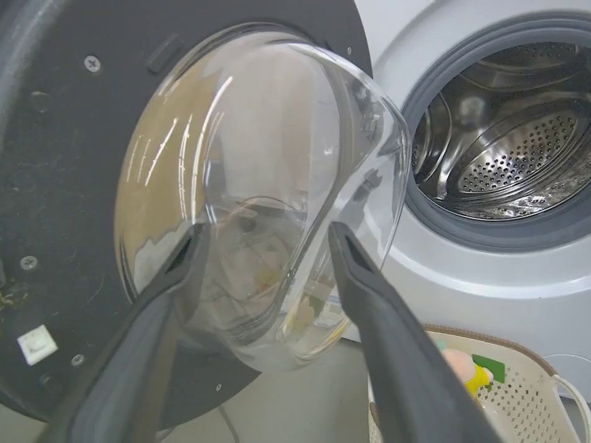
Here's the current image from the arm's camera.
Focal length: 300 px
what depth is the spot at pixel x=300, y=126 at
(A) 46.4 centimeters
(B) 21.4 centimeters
(B)
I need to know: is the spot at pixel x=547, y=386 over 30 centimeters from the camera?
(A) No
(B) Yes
(B)
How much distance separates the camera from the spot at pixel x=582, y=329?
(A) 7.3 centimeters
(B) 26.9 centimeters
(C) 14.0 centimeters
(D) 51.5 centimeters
(D)
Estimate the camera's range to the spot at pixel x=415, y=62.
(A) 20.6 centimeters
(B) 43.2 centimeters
(B)
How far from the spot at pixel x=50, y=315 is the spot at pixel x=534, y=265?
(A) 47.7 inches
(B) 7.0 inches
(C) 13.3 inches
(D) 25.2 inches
(D)
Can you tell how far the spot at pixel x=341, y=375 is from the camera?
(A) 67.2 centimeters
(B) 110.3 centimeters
(A)
